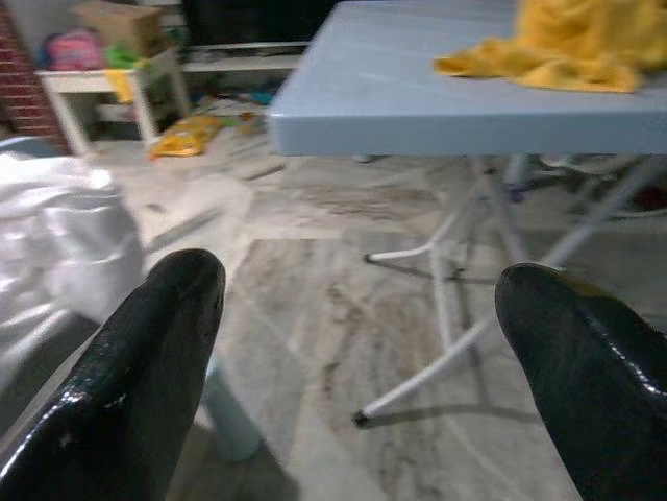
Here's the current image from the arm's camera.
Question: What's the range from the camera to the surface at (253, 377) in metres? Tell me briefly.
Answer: I'd say 0.954 meters.

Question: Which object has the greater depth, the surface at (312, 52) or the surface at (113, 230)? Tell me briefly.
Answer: Probably the surface at (312, 52).

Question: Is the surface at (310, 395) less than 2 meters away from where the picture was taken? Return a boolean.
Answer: true

